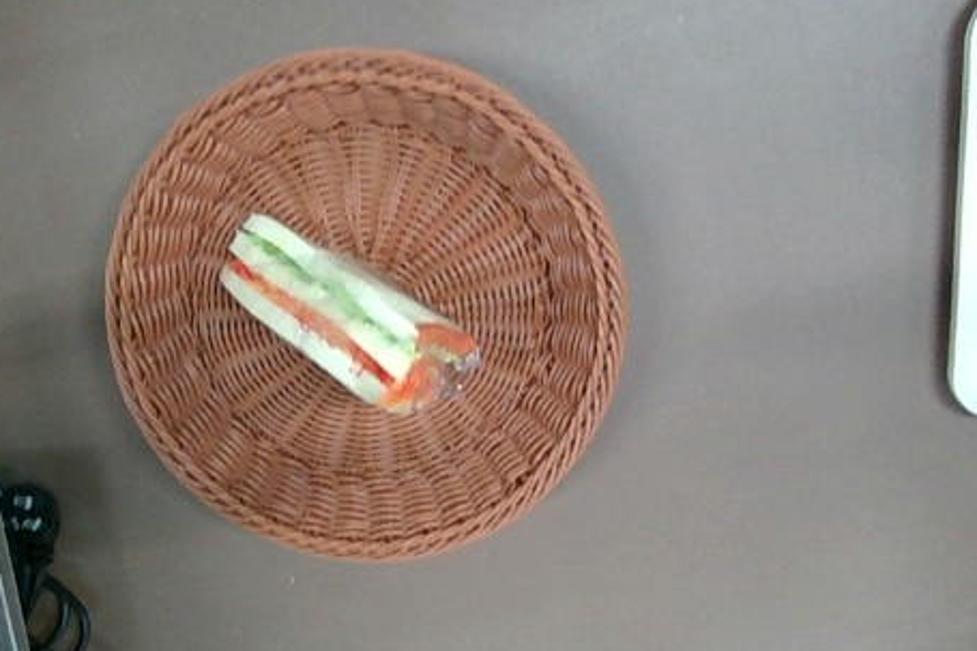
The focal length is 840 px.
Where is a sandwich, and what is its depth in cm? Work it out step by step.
Pixel: (351, 314)
Endpoints: (315, 363), (371, 274)
Span in pixels = sqrt((371 - 315)^2 + (363 - 274)^2) = 105 px
Physical span ≈ 5.4 cm
Distance from the camera = focal length * physical span / span in pixels = 840 * 5.4 / 105 = 43.2 cm
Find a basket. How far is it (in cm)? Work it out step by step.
Pixel: (198, 387)
Endpoints: (106, 305), (625, 305)
Span in pixels = 625 - 106 = 519 px
Physical span ≈ 29.1 cm
Distance from the camera = focal length * physical span / span in pixels = 840 * 29.1 / 519 = 47.1 cm
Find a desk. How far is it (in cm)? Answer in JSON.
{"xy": [776, 581], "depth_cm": 58.6}
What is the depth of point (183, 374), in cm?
50.9
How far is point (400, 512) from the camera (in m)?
0.527
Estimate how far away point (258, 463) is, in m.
0.529
